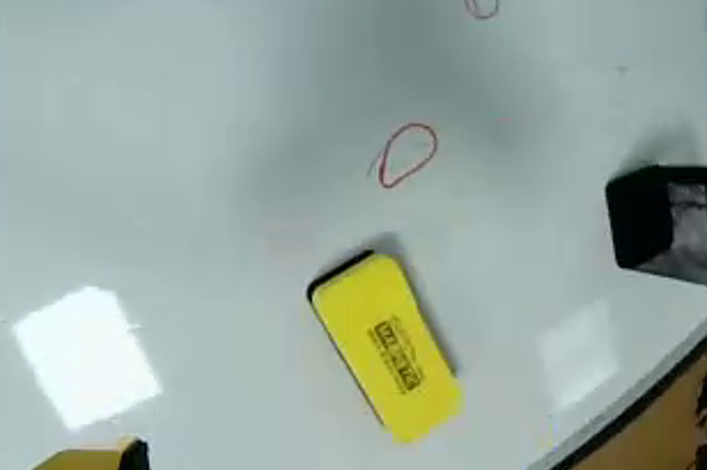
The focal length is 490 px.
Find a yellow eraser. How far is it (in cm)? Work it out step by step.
Position in the image: (368, 306)
Edges: (348, 371), (429, 326)
Apparent size = sqrt((429 - 348)**2 + (371 - 326)**2) = 93 px
Physical size ~ 5.0 cm
Depth = focal length * physical size / apparent size = 490 * 5.0 / 93 = 26.3 cm
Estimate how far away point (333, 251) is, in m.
0.269
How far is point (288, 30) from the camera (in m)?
0.245
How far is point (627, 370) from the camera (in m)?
0.382
